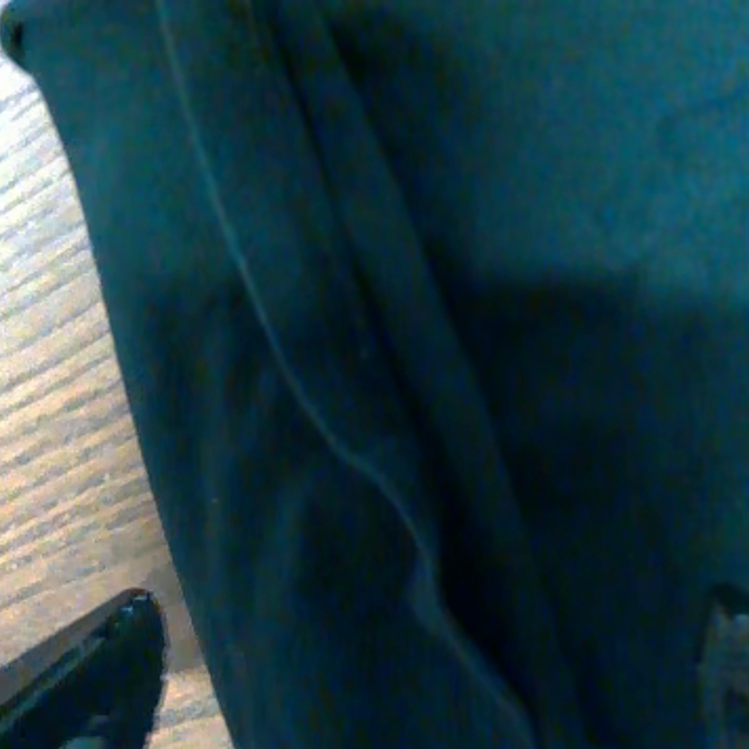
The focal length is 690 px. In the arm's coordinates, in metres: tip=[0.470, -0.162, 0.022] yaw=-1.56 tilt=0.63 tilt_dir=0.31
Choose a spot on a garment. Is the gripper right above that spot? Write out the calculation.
Garment: at (596, 293)
Where the gripper would land: (437, 597)
Gap right in the picture ~ 0.028 m
Gap up in the picture ~ 0.052 m
Picture right, in the arm's axes = (cos(yaw), sin(yaw)) = (cos(-1.56), sin(-1.56)) = (0.011, -1.000)
Picture up, in the arm's axes = (-sin(yaw), cos(yaw)) = (1.000, 0.011)
Move = gap right * picture right + gap up * picture up = 0.028 * (0.011, -1.000) + 0.052 * (1.000, 0.011) = (0.052, -0.027) m
Goal = tip + move = (0.470, -0.162) + (0.052, -0.027) = (0.522, -0.189) m
Length of the move = sqrt(0.052**2 + (-0.027)**2) = 0.059 m
Lined up (within 0.02 m)? 0.059 >= 0.02, so no
